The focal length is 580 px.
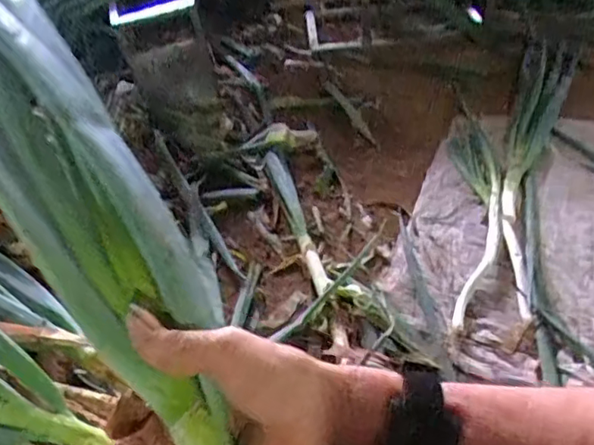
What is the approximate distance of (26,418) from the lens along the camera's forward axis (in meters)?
0.70

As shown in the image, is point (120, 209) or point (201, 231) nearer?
point (120, 209)

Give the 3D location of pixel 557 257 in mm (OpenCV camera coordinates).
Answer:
(495, 67, 1103)

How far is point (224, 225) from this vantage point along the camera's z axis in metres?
1.31

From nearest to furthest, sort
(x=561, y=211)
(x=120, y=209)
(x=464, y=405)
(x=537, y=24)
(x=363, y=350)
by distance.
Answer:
(x=464, y=405)
(x=120, y=209)
(x=363, y=350)
(x=561, y=211)
(x=537, y=24)

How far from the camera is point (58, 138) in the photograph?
0.36 m

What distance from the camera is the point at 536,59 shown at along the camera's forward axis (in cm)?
221.2

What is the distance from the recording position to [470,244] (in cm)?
115.9

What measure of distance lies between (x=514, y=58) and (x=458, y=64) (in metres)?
0.20

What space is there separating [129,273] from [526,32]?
1.97m

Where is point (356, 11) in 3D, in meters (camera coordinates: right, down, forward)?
(0.210, -0.746, 2.050)

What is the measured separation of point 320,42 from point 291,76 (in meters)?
0.16

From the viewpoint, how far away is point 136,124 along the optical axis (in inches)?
63.55

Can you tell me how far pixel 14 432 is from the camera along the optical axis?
2.305 ft

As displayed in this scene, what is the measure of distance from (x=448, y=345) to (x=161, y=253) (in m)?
0.75

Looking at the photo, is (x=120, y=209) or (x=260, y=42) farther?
(x=260, y=42)

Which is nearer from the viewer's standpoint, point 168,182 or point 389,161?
point 168,182

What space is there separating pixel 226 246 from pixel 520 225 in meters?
0.60

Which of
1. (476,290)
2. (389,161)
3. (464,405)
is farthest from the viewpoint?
(389,161)

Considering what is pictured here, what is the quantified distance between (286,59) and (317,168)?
789 millimetres

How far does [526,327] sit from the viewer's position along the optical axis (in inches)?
37.86

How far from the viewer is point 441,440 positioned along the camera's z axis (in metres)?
0.29

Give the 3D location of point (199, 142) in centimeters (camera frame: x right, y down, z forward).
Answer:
(-25.6, -21.1, 152.8)
